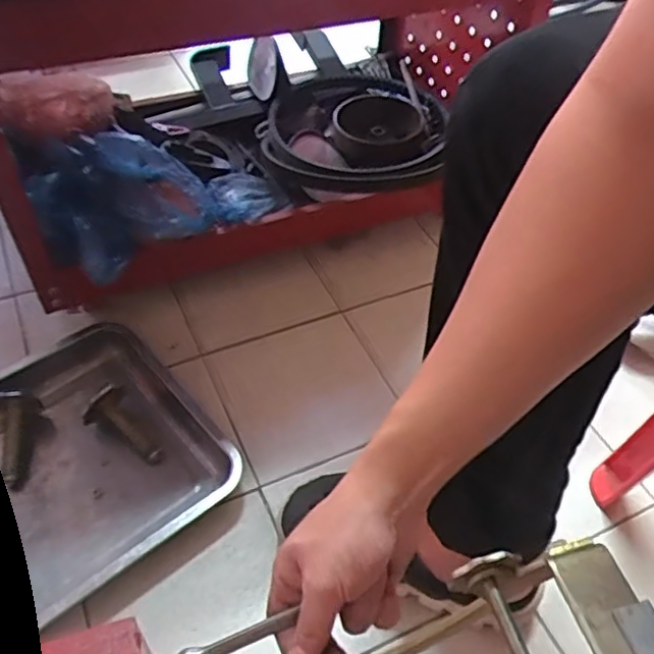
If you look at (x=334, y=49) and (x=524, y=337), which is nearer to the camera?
(x=524, y=337)

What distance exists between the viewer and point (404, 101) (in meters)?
0.942

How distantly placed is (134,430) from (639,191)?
56.4 cm

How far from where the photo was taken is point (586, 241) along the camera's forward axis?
283 mm

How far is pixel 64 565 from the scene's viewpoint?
0.611m

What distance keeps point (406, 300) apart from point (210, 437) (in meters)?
0.342

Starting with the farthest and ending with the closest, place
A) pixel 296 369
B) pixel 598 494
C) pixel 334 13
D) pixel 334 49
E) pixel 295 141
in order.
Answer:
pixel 334 49, pixel 295 141, pixel 296 369, pixel 598 494, pixel 334 13

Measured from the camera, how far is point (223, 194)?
0.812 metres

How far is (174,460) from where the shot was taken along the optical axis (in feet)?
2.261

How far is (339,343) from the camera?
0.835 m

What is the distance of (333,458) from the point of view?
719mm

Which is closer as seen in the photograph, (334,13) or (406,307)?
(334,13)

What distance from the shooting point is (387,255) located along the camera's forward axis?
36.02 inches

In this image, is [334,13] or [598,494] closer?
[334,13]

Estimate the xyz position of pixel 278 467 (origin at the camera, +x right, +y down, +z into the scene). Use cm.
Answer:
(-5.3, 15.5, 70.6)

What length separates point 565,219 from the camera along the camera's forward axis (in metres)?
0.280

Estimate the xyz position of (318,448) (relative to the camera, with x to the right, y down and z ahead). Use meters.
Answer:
(-0.010, 0.138, 0.727)

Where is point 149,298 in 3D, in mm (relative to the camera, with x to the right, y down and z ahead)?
(-228, -36, 819)

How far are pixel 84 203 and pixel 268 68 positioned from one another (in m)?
0.374

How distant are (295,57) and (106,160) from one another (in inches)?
17.40

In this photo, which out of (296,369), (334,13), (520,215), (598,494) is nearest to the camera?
(520,215)

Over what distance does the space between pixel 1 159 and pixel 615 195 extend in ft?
1.956

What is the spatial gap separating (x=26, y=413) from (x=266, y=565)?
0.302 meters
